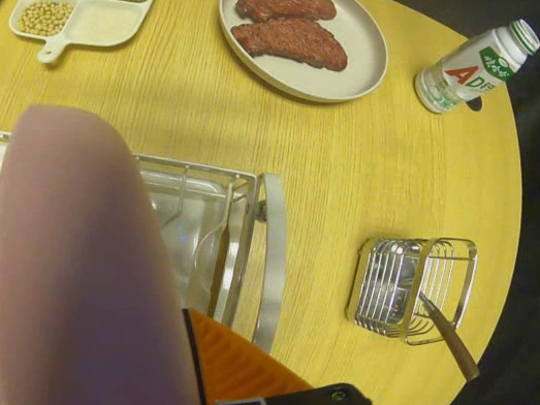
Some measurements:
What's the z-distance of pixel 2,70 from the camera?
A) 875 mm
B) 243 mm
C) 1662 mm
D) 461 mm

B

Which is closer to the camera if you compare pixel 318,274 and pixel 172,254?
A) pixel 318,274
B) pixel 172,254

B

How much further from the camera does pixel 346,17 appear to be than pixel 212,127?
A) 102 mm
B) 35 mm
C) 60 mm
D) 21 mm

C

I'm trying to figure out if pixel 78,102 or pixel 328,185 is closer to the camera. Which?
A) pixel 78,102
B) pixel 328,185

A

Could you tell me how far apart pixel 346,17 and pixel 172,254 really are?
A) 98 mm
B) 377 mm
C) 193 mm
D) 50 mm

B

